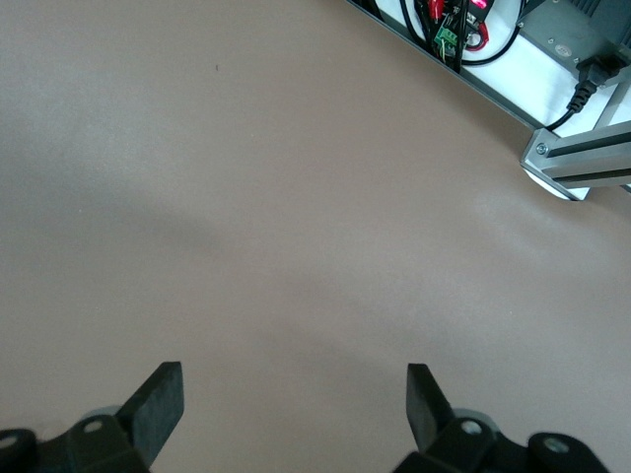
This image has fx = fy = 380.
I'd like to know the distance between the point at (465,339) and the point at (356,132). In mm, please. Answer: 236 millimeters
I'd like to know the distance between the point at (455,244) and the point at (51,454). In mm, please. Answer: 355 millimeters
I'd like to know the distance between the point at (323,305) and the point at (558,222). In mm, please. Answer: 264 millimeters
Range to the point at (356,132)? In mm, please. Answer: 362 millimeters
Find the distance between the point at (51,454) and the camera. In mm, please. Answer: 100 millimeters
camera to the point at (455,244) distance pls
In mm, please. Answer: 384 millimeters
